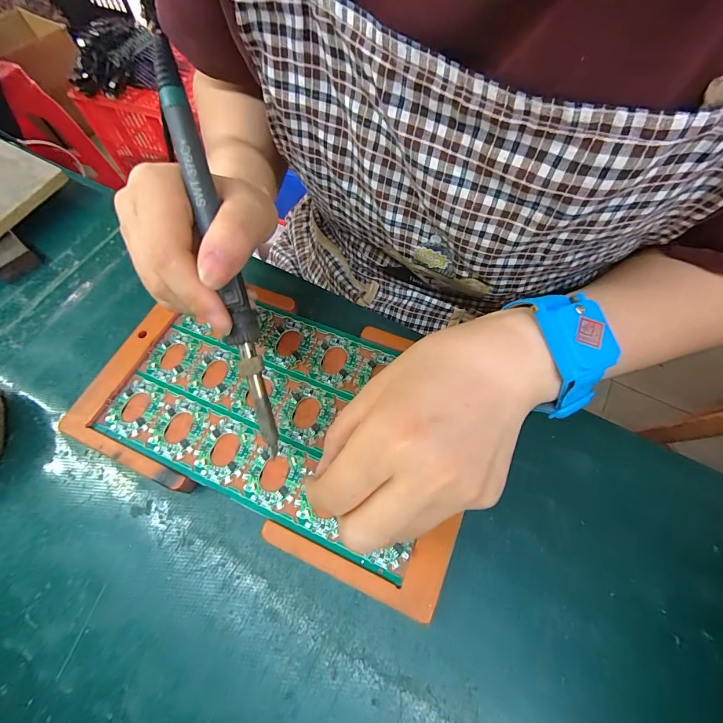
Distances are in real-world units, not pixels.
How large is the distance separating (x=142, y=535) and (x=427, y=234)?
0.24 meters

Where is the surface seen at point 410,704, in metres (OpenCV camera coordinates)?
(0.023, 0.160, 0.164)

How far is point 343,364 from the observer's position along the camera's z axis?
232 mm

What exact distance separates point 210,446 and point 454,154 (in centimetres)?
20.5

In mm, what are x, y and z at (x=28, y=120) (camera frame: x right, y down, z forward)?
(-983, -711, 1040)

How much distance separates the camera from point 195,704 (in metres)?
0.17

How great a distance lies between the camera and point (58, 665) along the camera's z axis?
0.572 feet

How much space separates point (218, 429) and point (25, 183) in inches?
11.51

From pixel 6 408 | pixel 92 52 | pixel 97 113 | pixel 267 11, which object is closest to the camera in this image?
pixel 267 11

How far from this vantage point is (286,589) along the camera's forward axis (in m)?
0.19

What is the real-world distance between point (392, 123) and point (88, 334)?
0.838ft

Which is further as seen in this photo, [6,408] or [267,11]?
[6,408]

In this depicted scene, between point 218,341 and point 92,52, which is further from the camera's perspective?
point 92,52

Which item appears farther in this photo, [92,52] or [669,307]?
[92,52]

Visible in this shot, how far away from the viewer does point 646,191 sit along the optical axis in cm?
14.9

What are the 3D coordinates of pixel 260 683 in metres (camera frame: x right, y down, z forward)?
(-0.049, 0.155, 0.169)

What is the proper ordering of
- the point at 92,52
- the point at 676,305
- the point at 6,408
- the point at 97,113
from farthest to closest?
the point at 97,113 → the point at 92,52 → the point at 6,408 → the point at 676,305

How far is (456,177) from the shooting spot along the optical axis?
17.2cm

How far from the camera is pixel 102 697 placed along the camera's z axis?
0.553ft

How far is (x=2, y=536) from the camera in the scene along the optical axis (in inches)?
7.95

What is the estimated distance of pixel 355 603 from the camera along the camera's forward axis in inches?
7.18

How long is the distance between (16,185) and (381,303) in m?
0.33

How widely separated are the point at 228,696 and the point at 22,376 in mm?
244
